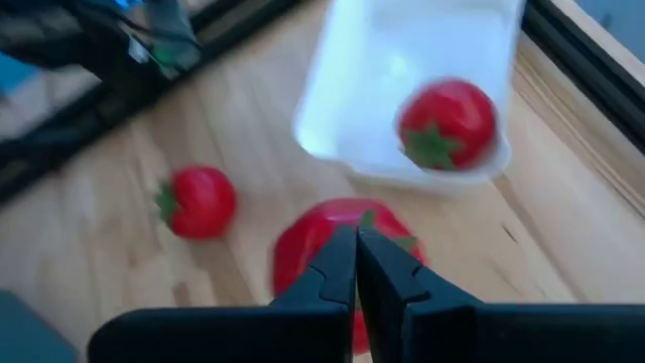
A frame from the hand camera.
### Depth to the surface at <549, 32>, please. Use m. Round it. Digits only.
0.26

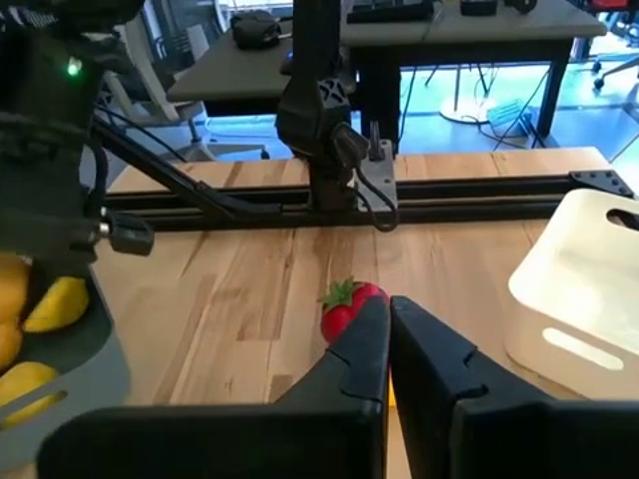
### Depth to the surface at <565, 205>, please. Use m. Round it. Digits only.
0.42

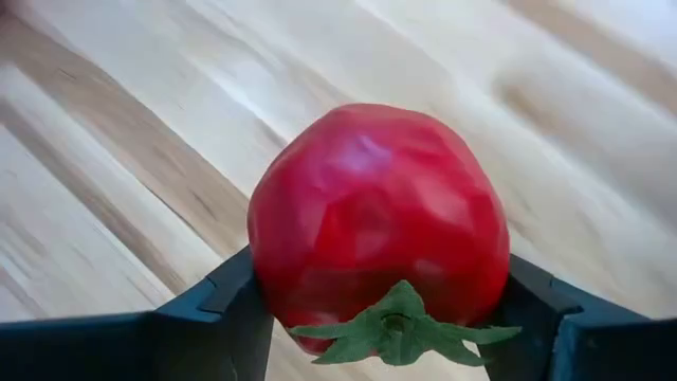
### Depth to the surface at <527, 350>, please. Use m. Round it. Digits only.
0.07

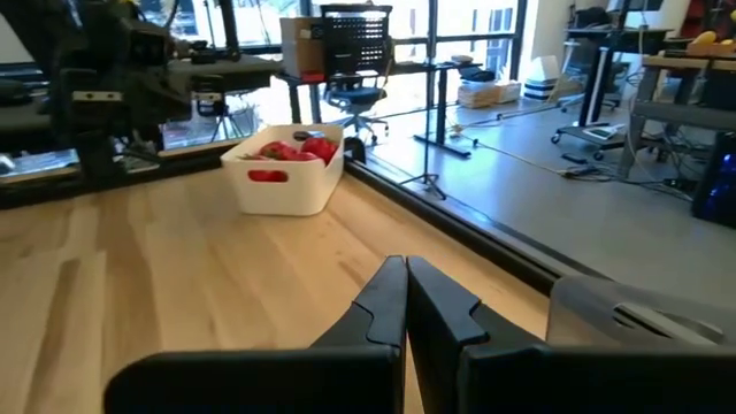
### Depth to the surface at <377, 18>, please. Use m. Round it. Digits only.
2.33

